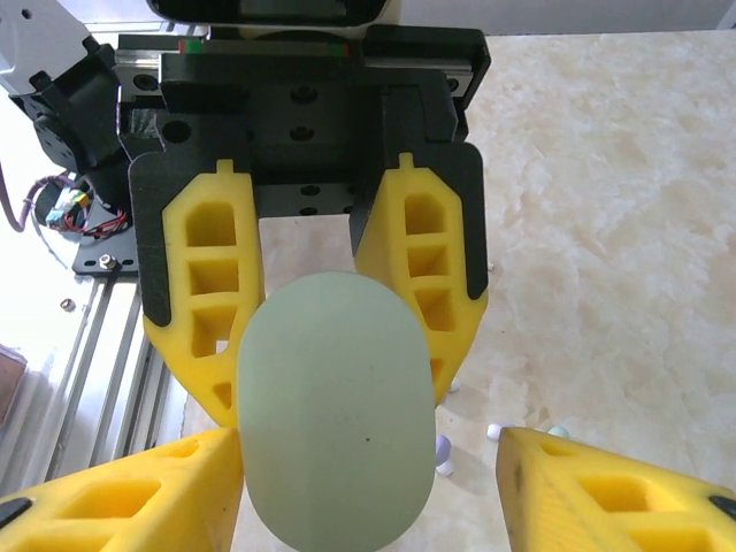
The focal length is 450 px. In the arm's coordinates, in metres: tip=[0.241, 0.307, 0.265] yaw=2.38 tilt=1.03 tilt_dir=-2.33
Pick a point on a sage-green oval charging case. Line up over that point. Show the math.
Sage-green oval charging case: pixel (332, 414)
Spot straight below the gripper: (371, 451)
Offset right in the image ≈ -0.007 m
Offset up in the image ≈ 0.004 m
Image right, in the arm's axes = (cos(yaw), sin(yaw)) = (cos(2.38), sin(2.38)) = (-0.724, 0.690)
Image up, in the arm's axes = (-sin(yaw), cos(yaw)) = (-0.690, -0.724)
Move = offset right · image right + offset up · image up = -0.007 · (-0.724, 0.690) + 0.004 · (-0.690, -0.724) = (0.002, -0.008) m
New position = tip + move = (0.241, 0.307) + (0.002, -0.008) = (0.243, 0.299) m
Length of the move = √(0.002² + (-0.008)²) = 0.008 m
Lined up before moving (within 0.02 m)? 0.008 < 0.02, so yes
